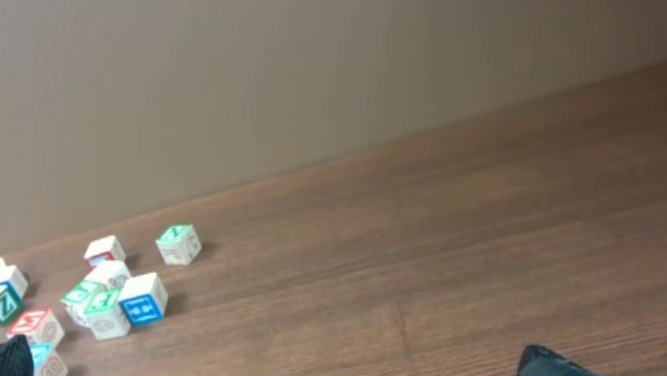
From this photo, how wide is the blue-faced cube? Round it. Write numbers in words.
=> four centimetres
